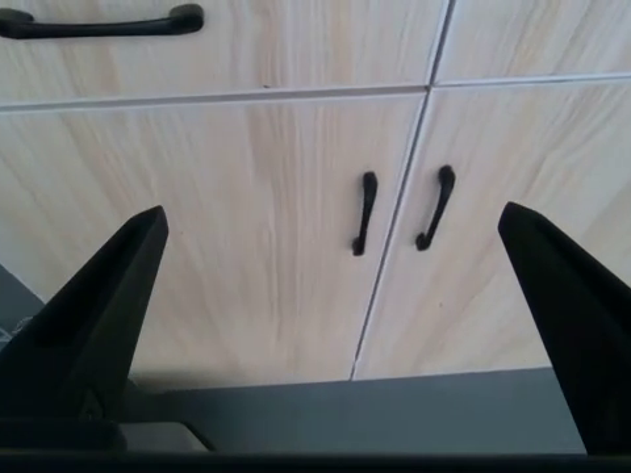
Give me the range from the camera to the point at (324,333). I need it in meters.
Somewhere near 0.788m.
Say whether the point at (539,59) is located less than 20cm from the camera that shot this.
nope
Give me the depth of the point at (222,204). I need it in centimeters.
44.7cm or so.
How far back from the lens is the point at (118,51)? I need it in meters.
Depth: 0.288m.
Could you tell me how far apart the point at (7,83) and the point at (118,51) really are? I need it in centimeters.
My estimate is 8.7cm.
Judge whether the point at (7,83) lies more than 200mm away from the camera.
yep
